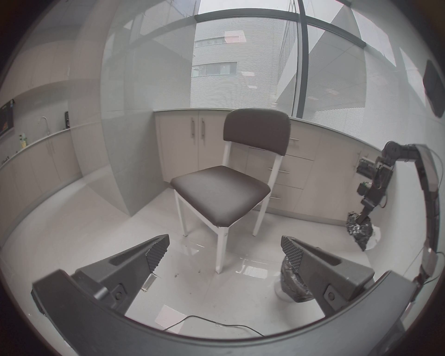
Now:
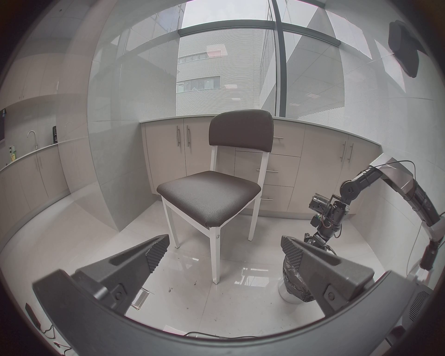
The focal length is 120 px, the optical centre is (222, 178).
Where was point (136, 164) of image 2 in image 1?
[149, 153]
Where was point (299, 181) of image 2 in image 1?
[309, 184]
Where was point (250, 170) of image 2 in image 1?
[262, 168]
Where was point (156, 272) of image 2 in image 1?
[164, 258]
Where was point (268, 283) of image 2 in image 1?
[266, 277]
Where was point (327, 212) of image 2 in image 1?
moved
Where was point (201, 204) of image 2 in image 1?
[212, 203]
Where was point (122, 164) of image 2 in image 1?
[136, 153]
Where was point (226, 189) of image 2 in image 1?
[237, 188]
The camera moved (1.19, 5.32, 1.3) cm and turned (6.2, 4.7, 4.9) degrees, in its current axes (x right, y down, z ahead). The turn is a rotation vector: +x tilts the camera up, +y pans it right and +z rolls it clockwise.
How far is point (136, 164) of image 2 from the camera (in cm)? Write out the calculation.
Match in image 1: (149, 153)
Lens distortion: too large to triangulate
Estimated depth ≈ 85.6 cm
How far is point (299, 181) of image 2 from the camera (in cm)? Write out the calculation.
Match in image 1: (309, 184)
Lens distortion: too large to triangulate
Estimated depth ≈ 77.6 cm
